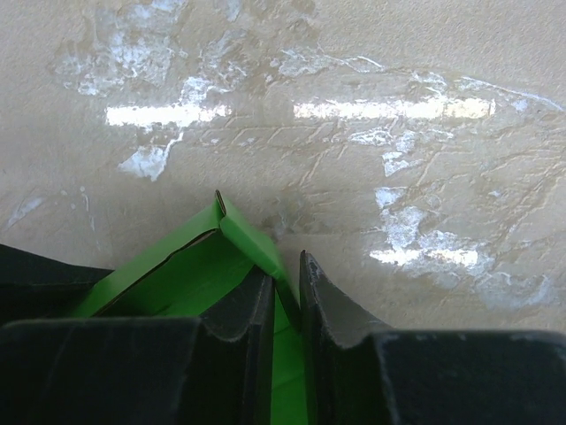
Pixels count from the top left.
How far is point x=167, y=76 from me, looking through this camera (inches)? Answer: Roughly 6.2 in
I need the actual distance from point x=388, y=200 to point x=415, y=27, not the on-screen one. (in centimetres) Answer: Roughly 7.4 cm
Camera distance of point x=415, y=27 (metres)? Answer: Roughly 0.145 m
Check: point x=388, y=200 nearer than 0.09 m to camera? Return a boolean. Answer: False
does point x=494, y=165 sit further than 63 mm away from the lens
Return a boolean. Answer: True
